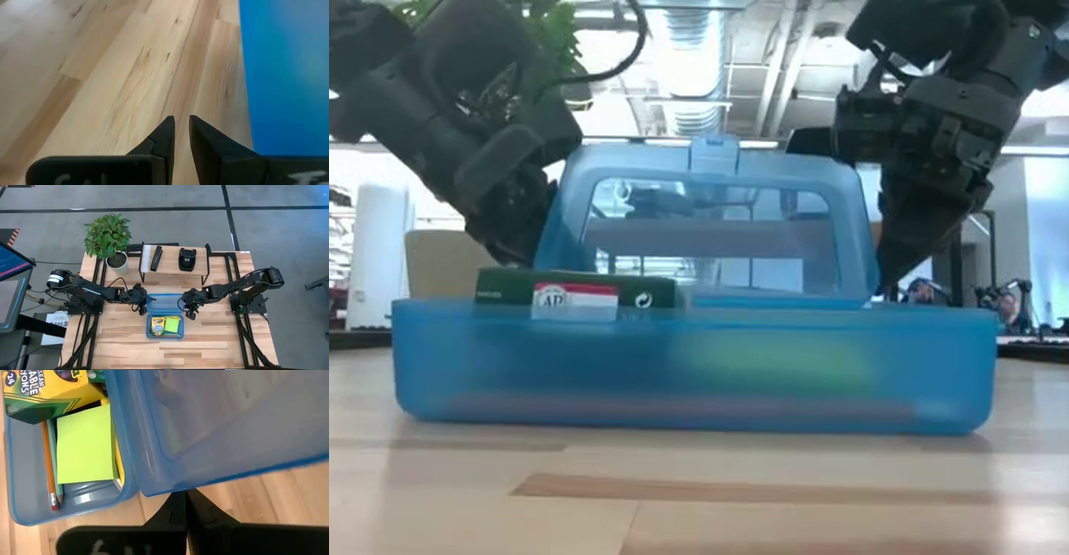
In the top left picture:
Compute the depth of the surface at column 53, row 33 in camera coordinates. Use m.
The depth is 0.227 m.
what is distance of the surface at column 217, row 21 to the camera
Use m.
0.265 m.
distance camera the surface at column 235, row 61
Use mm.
I'd estimate 222 mm.
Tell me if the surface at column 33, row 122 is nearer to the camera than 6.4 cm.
no
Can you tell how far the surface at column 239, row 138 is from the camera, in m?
Maybe 0.167 m.
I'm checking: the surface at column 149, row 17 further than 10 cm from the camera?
yes
